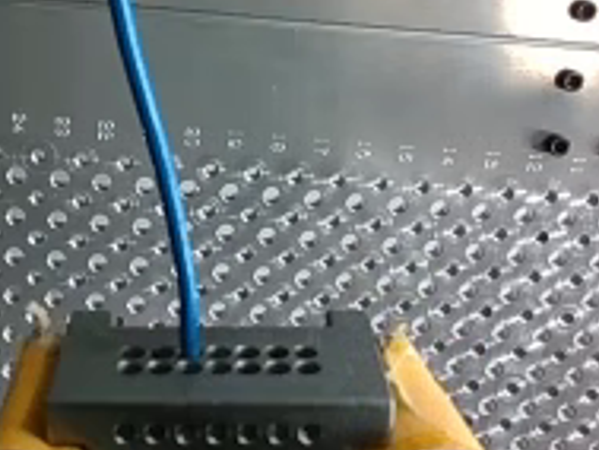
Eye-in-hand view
- How far does the camera sit from point column 141, row 286?
- From the viewpoint of this photo, point column 141, row 286 is 45.5 centimeters away.
- distance camera point column 128, row 223
- The camera is separated from point column 128, row 223 by 44.5 centimeters.
- how far away is point column 584, row 102 from the camera in this shot
- Point column 584, row 102 appears at a camera distance of 45.2 centimeters.
